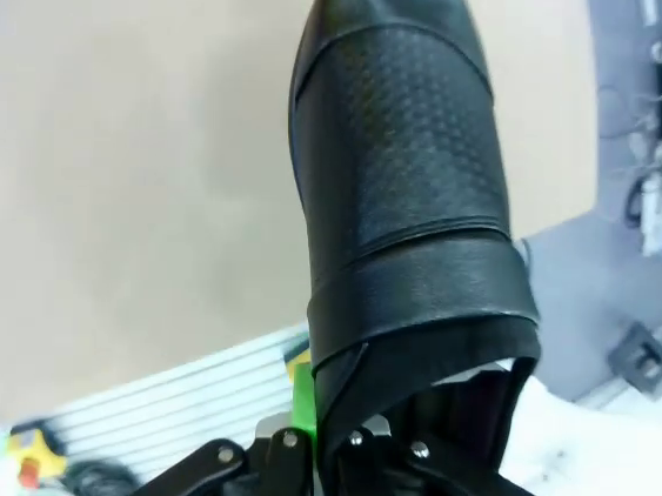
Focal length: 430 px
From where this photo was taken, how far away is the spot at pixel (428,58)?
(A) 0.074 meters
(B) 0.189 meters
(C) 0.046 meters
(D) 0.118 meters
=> D
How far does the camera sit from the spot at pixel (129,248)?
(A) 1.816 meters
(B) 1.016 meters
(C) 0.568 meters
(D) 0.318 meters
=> D
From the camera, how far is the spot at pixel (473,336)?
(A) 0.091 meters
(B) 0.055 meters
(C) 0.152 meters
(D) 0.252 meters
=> A
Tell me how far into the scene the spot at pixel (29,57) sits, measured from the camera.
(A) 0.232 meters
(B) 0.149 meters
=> A
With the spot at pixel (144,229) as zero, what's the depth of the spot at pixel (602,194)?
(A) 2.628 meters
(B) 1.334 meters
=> B
